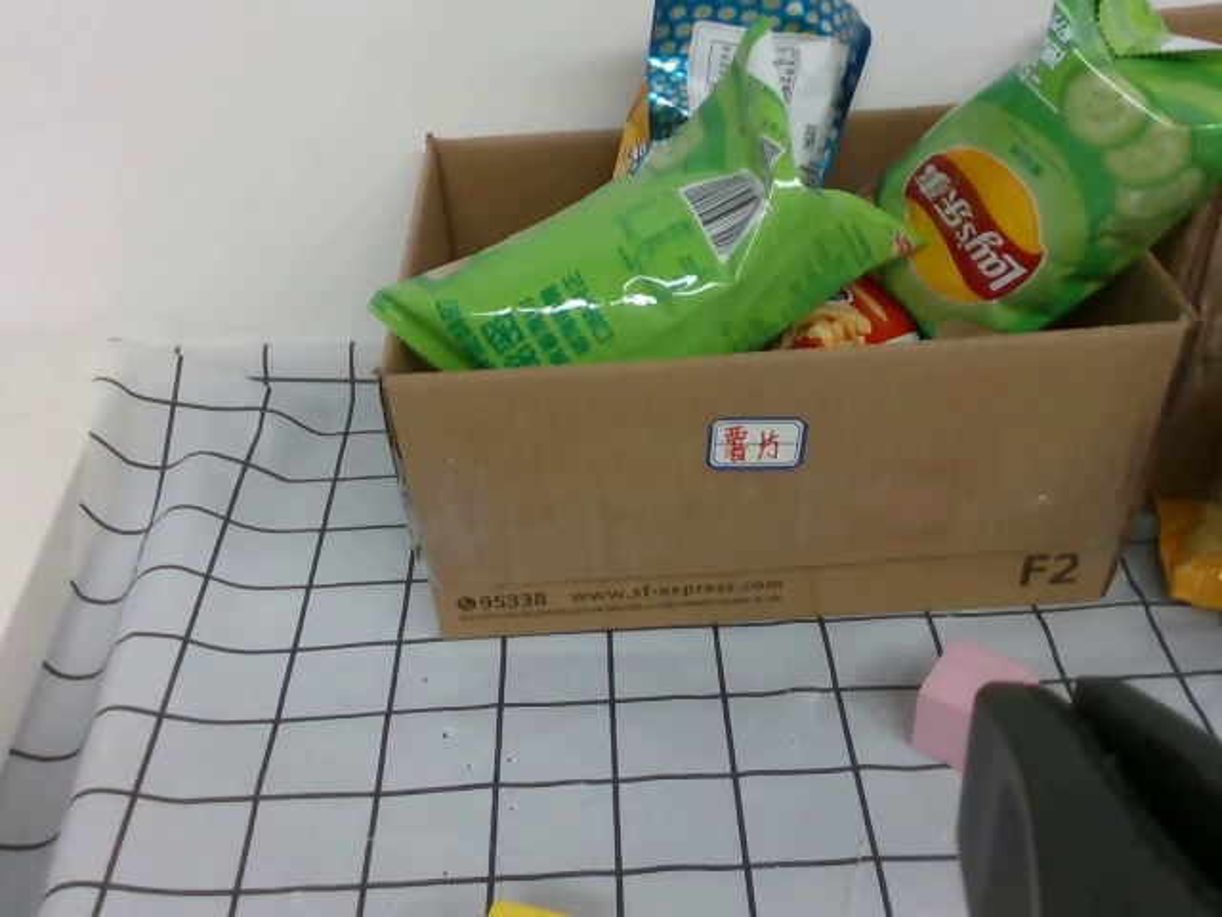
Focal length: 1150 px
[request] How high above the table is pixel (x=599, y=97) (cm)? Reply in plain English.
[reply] Measured up from the table, pixel (x=599, y=97) is at 15.6 cm.
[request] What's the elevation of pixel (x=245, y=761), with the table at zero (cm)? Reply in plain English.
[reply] Pixel (x=245, y=761) is 0.0 cm above the table.
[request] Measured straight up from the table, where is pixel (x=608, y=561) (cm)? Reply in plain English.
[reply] Measured up from the table, pixel (x=608, y=561) is at 4.8 cm.
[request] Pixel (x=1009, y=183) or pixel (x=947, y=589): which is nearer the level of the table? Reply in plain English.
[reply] Of pixel (x=1009, y=183) and pixel (x=947, y=589), pixel (x=947, y=589) is lower.
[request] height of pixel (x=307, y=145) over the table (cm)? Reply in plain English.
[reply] Pixel (x=307, y=145) is 14.1 cm above the table.
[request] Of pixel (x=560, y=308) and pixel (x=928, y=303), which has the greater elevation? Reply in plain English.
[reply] Of pixel (x=560, y=308) and pixel (x=928, y=303), pixel (x=560, y=308) is higher.
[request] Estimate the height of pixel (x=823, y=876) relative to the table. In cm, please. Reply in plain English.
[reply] Pixel (x=823, y=876) is 0.0 cm above the table.
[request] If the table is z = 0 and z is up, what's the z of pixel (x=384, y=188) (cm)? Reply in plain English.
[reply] Relative to the table, the height of pixel (x=384, y=188) is 11.5 cm.
